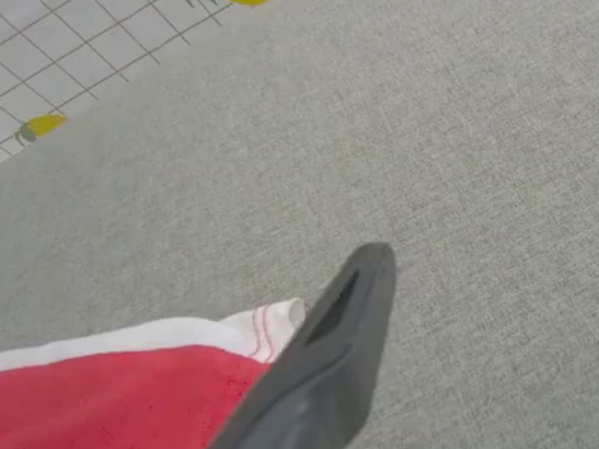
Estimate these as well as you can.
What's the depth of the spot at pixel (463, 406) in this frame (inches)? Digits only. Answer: 6.1
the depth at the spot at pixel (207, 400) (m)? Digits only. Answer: 0.195
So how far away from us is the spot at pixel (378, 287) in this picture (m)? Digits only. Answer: 0.100
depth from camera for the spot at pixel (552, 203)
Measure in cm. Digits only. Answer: 17.5
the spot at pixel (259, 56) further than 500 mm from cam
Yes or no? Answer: No.
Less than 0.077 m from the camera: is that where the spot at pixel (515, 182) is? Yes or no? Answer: No.
